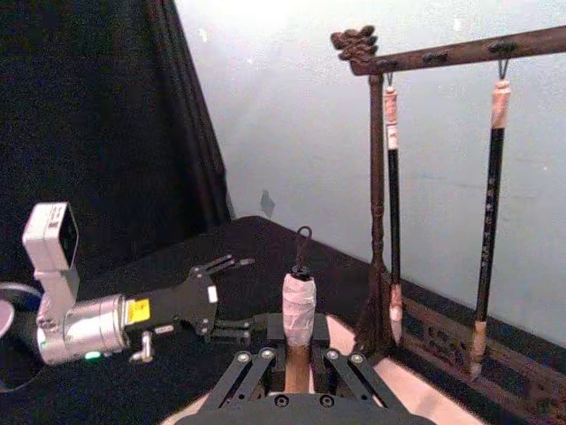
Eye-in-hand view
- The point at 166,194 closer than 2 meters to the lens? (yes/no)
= yes
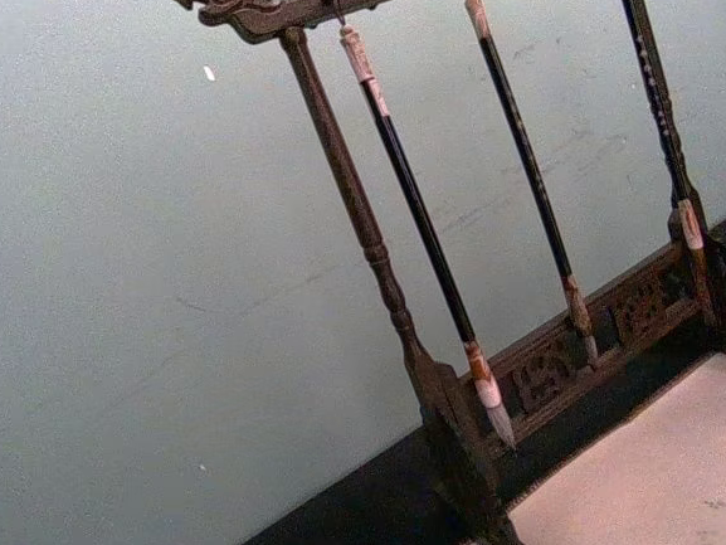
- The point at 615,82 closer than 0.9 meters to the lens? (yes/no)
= yes
